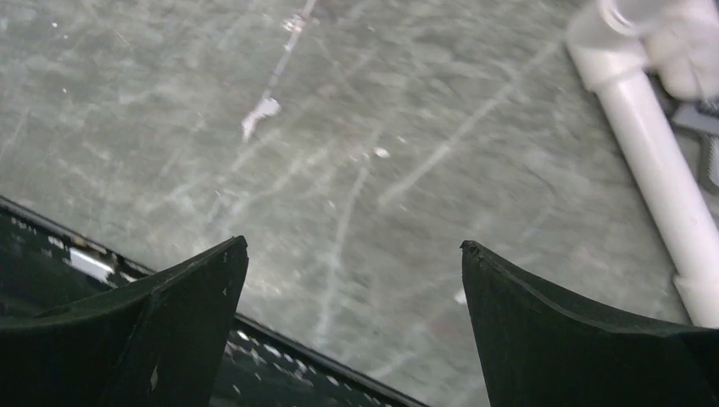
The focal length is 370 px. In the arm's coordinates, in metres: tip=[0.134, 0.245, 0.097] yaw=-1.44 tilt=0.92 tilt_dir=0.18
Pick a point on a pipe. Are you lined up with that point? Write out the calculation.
Pipe: at (610, 25)
Spot straight below the gripper: (367, 237)
Gap right in the picture ≈ 0.132 m
Gap up in the picture ≈ 0.115 m
Picture right, in the arm's axes = (cos(yaw), sin(yaw)) = (cos(-1.44), sin(-1.44)) = (0.130, -0.991)
Picture up, in the arm's axes = (-sin(yaw), cos(yaw)) = (0.991, 0.130)
Move = gap right × picture right + gap up × picture up = 0.132 × (0.130, -0.991) + 0.115 × (0.991, 0.130) = (0.131, -0.116) m
New position = tip + move = (0.134, 0.245) + (0.131, -0.116) = (0.265, 0.129) m
Length of the move = √(0.131² + (-0.116)²) = 0.175 m
Lined up (within 0.02 m)? 0.175 ≥ 0.02, so no
